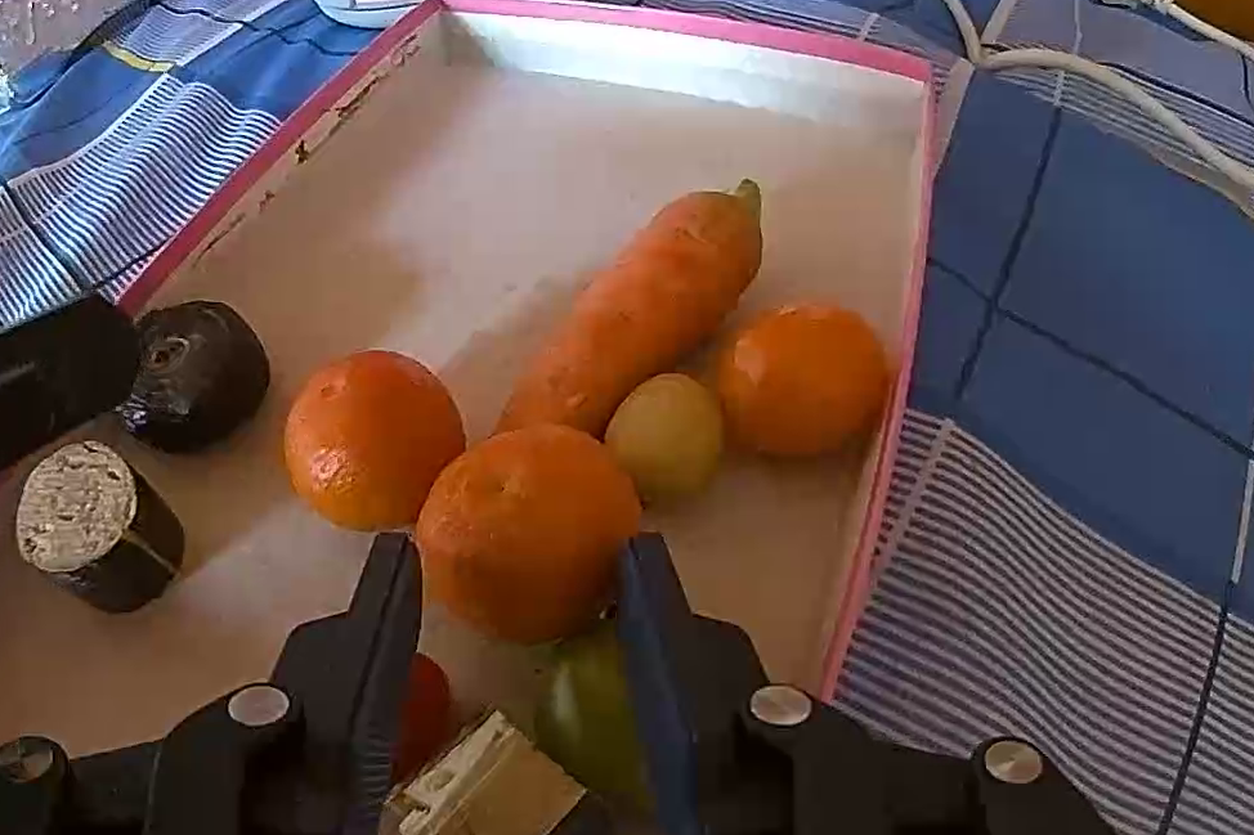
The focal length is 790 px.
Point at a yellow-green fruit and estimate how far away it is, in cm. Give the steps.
Position in the image: (664, 435)
Endpoints: (639, 386), (703, 485)
Apparent size = √((703 - 639)² + (485 - 386)²) = 118 px
Actual size ≈ 2.5 cm
Depth = focal length × actual size / apparent size = 790 × 2.5 / 118 = 16.7 cm
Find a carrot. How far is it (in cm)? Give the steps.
Position in the image: (672, 284)
Endpoints: (594, 277), (681, 359)
Apparent size = √((681 - 594)² + (359 - 277)²) = 120 px
Actual size ≈ 2.7 cm
Depth = focal length × actual size / apparent size = 790 × 2.7 / 120 = 17.8 cm
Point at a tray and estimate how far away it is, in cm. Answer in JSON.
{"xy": [437, 203], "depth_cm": 24.4}
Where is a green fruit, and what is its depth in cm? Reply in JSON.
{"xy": [586, 708], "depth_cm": 11.8}
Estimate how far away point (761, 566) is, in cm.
15.4
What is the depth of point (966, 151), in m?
0.225
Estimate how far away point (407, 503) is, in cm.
15.5
